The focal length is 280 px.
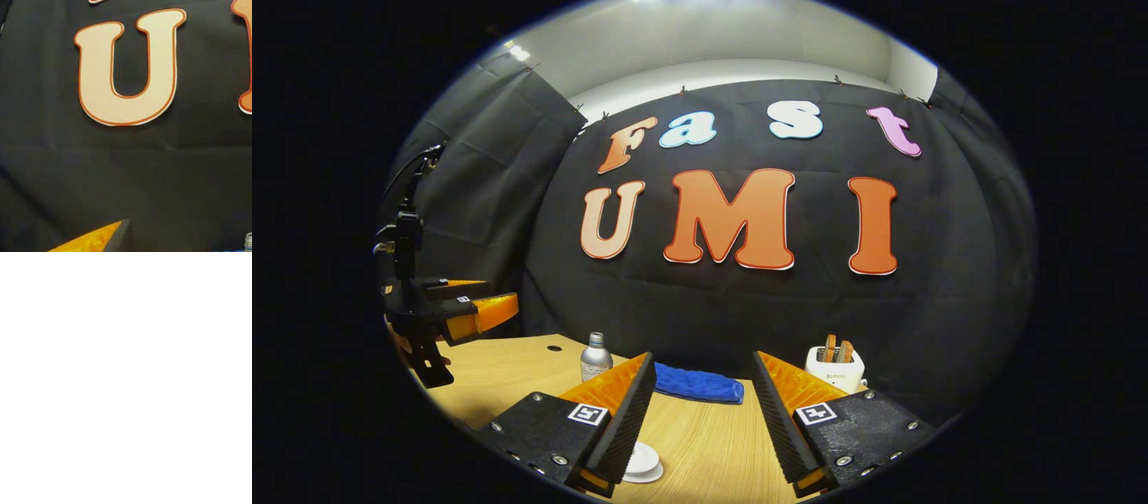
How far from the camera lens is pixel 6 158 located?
2.423 feet

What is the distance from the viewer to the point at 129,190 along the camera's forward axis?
1.975 ft

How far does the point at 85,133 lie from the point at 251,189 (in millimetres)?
399

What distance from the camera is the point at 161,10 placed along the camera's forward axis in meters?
0.626

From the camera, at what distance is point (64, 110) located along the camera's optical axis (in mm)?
687

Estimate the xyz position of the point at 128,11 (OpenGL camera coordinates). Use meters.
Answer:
(-0.004, 0.339, -0.672)

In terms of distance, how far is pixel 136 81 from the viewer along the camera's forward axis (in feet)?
2.023

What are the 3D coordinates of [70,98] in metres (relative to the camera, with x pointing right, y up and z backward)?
(-0.143, 0.077, -0.687)

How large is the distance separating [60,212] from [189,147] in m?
0.383

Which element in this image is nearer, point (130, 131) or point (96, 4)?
point (130, 131)

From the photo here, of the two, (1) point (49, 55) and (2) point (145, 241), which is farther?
(1) point (49, 55)

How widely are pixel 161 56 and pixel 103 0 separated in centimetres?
31.6

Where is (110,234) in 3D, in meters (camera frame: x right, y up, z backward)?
(-0.011, -0.064, -0.134)

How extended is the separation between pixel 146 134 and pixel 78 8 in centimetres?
50.3

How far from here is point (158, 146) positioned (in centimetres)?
57.7

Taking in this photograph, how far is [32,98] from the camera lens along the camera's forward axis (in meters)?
0.738

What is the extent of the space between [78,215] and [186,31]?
1.841 feet

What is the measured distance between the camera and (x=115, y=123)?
2.029 feet

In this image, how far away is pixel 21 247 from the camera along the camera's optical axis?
0.723 metres

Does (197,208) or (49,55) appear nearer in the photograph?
(197,208)

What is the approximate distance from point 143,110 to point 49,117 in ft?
0.860
